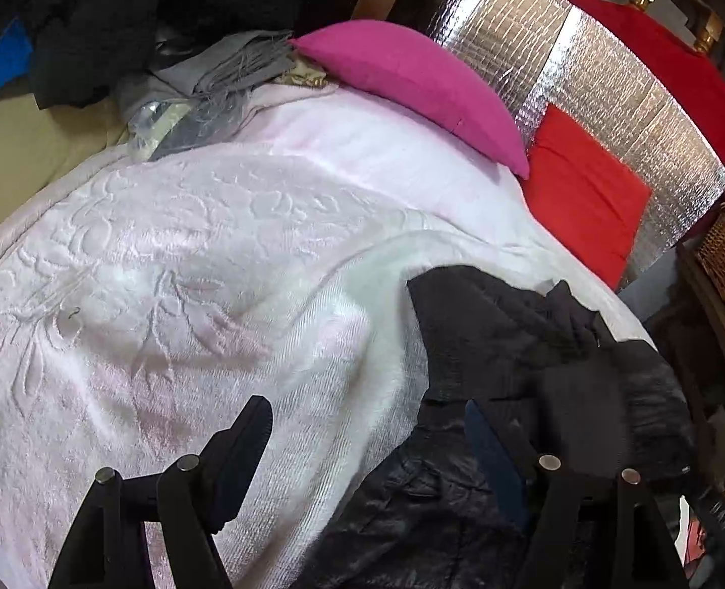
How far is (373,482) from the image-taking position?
0.488 feet

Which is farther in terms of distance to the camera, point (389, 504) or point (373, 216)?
point (373, 216)

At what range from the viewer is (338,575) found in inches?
4.12

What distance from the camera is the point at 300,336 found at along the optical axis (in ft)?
0.66

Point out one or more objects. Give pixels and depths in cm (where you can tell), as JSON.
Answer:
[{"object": "red cushion", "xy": [584, 194], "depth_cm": 58.3}, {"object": "magenta pillow", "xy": [413, 83], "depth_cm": 35.9}, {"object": "pale pink embossed blanket", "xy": [166, 285], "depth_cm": 19.7}, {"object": "black jacket", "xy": [443, 506], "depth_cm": 14.2}, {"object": "silver quilted panel", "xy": [610, 108]}]

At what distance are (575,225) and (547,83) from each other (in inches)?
15.98

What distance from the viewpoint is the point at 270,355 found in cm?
18.8

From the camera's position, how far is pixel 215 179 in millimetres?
305

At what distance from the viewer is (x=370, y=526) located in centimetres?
12.7

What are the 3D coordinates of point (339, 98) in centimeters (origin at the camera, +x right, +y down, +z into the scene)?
(-3.6, -30.3, 40.7)

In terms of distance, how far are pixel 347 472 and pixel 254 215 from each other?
0.24 metres

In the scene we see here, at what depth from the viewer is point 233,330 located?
19.1cm

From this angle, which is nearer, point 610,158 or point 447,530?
point 447,530

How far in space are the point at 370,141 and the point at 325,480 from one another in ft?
1.36

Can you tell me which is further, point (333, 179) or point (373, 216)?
point (333, 179)

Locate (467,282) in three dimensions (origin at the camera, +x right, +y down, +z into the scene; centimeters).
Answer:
(9.6, -1.2, 27.3)

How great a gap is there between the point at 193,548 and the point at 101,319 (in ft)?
0.65

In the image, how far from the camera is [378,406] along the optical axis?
0.19 m
